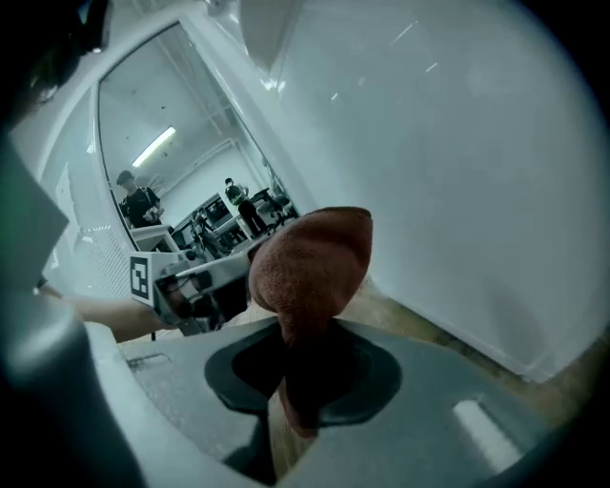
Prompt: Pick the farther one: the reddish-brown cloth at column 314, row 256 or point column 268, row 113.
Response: Point column 268, row 113

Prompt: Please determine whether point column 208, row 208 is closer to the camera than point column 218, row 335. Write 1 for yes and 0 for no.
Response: 0

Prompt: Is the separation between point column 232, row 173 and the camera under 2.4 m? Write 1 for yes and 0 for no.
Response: 0

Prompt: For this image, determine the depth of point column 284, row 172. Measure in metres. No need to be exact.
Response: Approximately 0.6 m

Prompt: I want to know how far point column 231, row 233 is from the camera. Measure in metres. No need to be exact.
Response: Approximately 4.0 m

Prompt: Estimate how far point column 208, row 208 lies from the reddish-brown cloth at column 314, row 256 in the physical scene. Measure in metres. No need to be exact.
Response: Approximately 5.0 m

